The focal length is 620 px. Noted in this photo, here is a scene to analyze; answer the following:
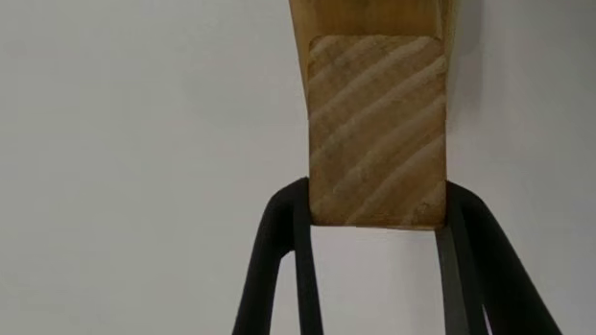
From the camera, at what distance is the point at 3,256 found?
0.275m

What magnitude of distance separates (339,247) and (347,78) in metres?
0.121

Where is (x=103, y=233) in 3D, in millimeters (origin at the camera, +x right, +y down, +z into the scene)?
(-77, 27, 248)

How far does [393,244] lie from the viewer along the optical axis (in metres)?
0.211

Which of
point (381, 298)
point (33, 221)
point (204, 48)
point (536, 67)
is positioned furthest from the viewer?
point (33, 221)

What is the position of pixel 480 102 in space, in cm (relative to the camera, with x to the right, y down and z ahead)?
(5.1, -1.8, 17.2)

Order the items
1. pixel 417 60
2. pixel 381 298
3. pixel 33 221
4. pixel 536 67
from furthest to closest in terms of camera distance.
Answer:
pixel 33 221, pixel 381 298, pixel 536 67, pixel 417 60

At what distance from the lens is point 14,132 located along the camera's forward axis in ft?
0.752

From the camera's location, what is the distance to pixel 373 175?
0.353ft

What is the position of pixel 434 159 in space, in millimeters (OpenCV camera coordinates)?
(23, -1, 105)

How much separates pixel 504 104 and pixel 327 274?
3.65 inches

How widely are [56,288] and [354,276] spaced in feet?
0.462

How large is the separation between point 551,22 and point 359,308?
0.126 m

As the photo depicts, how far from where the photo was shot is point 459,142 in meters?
0.181

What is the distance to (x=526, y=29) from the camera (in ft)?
0.519

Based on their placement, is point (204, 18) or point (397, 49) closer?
point (397, 49)

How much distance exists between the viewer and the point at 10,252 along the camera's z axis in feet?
0.894

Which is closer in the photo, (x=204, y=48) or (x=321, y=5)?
(x=321, y=5)

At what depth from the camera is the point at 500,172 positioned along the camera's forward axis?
183mm

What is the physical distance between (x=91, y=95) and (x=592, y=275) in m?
0.175

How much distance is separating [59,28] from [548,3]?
0.141m

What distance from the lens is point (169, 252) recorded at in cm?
24.5

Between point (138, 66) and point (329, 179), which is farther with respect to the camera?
point (138, 66)
